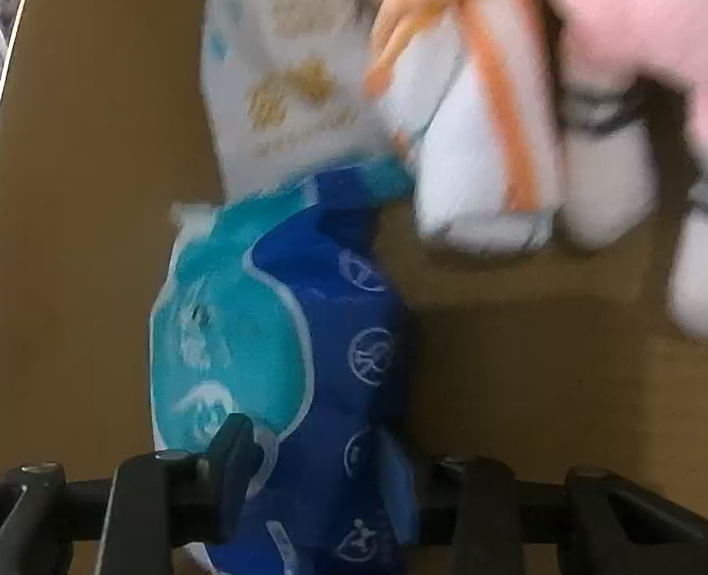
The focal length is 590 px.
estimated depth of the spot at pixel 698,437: 131 mm
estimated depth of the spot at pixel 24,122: 193 mm
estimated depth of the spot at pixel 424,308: 192 mm
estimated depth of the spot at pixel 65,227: 202 mm
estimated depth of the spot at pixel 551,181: 125 mm
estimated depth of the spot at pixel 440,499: 90 mm
